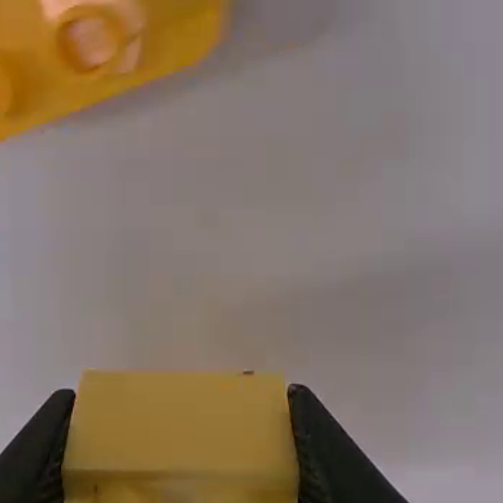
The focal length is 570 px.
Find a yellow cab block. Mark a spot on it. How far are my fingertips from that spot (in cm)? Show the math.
Where the fingertips would meet: at (178, 420), depth ≈ 9.5 cm
Yellow cab block: at (180, 460), depth ≈ 7.6 cm
Forward = object depth - fingertip depth = 7.6 - 9.5 = -1.9 cm
Right of the fingertips ≈ 0.0 cm
Down from the fingertips ≈ -0.1 cm
Distance = sqrt(forward^2 + right^2 + down^2) = sqrt((-1.9)^2 + 0.0^2 + (-0.1)^2) = 1.9 cm
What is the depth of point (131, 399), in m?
0.09
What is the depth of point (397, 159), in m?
0.10
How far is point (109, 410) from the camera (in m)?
0.08
